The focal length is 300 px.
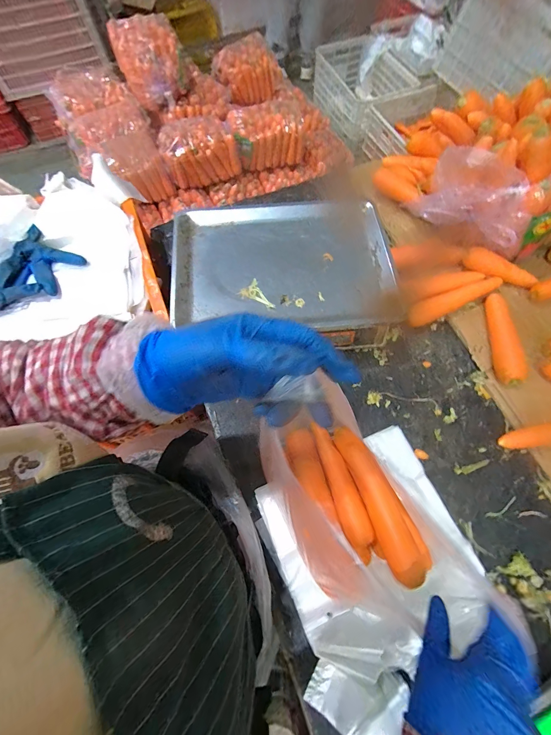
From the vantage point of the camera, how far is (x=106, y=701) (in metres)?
0.14

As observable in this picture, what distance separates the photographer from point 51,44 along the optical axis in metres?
1.44

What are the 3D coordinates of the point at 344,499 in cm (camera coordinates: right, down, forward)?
(8.5, 16.3, 37.1)

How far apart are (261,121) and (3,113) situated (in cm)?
157.0

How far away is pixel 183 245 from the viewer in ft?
1.55

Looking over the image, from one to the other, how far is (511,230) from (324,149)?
4.158ft

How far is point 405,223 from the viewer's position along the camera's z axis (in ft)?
1.91

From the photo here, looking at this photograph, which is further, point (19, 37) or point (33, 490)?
point (19, 37)

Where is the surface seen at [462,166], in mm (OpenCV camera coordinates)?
(276, -297, 442)

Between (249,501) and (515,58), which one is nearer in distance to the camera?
(249,501)

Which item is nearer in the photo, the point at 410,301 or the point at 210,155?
the point at 410,301

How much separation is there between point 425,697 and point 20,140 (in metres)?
2.81

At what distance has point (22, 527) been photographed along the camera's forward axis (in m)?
0.16

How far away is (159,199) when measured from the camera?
1.37m

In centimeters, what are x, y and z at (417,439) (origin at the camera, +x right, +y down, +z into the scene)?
(21.8, 10.9, 45.7)

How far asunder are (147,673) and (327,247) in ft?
1.65

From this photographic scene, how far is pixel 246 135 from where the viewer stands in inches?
48.35

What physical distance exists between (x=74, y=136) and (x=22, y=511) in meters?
1.66

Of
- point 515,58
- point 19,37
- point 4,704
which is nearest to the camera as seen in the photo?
point 4,704

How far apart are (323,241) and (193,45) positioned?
2.35 meters

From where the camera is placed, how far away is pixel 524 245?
0.49m

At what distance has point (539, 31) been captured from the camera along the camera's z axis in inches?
40.82

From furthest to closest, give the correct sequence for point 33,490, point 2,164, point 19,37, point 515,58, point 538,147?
point 2,164, point 19,37, point 515,58, point 538,147, point 33,490
